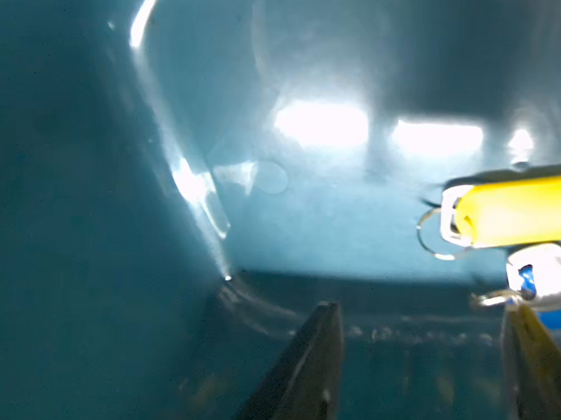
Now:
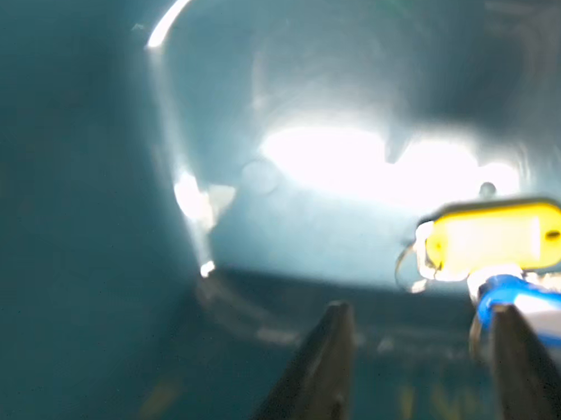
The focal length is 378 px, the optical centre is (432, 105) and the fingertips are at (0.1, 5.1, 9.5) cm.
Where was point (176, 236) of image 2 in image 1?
[189, 244]
